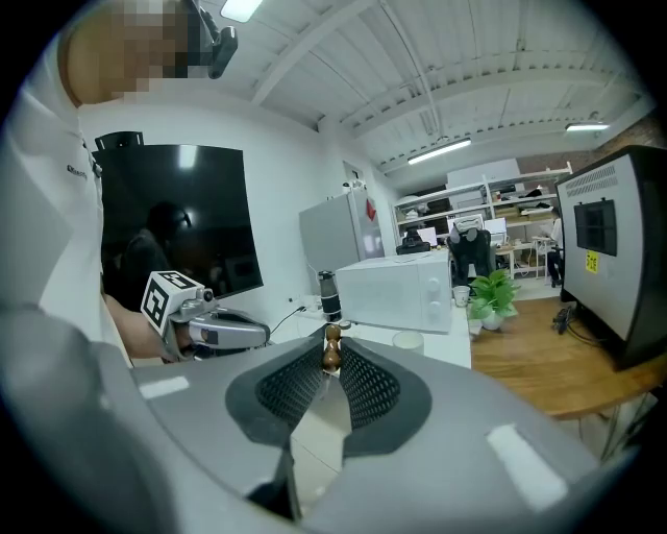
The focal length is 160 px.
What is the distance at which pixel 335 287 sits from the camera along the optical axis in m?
0.764

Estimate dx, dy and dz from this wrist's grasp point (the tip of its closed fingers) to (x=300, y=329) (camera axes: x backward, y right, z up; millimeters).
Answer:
(-628, -158, -268)

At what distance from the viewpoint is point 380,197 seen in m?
2.989

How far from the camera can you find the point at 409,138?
230.3cm

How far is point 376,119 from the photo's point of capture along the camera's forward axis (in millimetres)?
1794

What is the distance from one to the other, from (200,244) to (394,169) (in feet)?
12.873

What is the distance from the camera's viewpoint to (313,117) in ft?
5.551

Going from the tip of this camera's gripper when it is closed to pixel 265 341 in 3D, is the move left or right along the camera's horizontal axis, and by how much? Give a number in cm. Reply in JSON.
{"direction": "left", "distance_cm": 8.6}

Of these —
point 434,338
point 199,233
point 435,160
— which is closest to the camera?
point 434,338

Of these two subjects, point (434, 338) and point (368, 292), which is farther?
point (368, 292)

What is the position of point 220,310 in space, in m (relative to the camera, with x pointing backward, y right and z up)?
(-0.220, -0.186, -0.076)

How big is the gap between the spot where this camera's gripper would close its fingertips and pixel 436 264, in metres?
0.465

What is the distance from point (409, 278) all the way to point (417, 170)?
4.000m

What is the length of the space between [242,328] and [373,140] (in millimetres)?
3267

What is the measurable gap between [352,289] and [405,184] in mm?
4068

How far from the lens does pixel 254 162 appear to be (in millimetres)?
1092

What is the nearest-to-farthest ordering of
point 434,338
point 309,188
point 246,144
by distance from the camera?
1. point 434,338
2. point 246,144
3. point 309,188

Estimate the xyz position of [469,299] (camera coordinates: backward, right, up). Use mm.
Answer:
(-554, 589, -157)

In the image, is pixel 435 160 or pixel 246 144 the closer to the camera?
pixel 246 144

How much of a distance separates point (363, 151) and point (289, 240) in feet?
6.753

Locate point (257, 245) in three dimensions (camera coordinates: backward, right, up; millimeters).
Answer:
(-1081, -557, 133)

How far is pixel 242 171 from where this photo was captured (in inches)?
25.94

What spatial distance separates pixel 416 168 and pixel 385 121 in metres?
1.981

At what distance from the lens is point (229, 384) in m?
0.042

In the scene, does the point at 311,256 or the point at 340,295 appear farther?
the point at 311,256

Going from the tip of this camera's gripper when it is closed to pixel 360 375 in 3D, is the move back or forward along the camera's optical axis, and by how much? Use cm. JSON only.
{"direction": "back", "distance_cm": 3.2}

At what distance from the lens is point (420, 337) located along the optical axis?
354 millimetres
